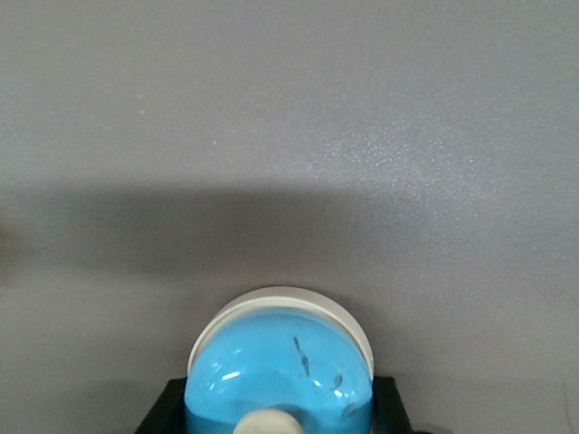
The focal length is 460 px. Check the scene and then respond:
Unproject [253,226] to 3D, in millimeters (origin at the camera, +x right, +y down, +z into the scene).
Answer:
(-13, 3, 162)

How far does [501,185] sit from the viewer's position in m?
0.158

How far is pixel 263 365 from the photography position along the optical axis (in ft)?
0.405

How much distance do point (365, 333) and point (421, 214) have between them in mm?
47

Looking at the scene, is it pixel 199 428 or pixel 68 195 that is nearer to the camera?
pixel 199 428

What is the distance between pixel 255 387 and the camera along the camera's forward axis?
0.122 m

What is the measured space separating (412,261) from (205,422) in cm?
8.6

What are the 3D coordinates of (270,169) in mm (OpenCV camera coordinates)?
(-7, -16, 161)

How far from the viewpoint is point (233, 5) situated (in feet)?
0.521

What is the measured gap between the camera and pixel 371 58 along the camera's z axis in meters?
0.158

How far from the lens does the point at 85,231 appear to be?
6.45 inches

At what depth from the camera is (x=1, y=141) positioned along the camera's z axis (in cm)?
16.3

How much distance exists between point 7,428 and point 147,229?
0.296 ft

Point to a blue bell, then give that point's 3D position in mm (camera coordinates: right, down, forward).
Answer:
(279,400), at (-3, 49, 120)

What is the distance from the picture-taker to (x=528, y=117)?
15.7 cm

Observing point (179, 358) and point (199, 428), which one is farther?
point (179, 358)

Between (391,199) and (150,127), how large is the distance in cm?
8.8
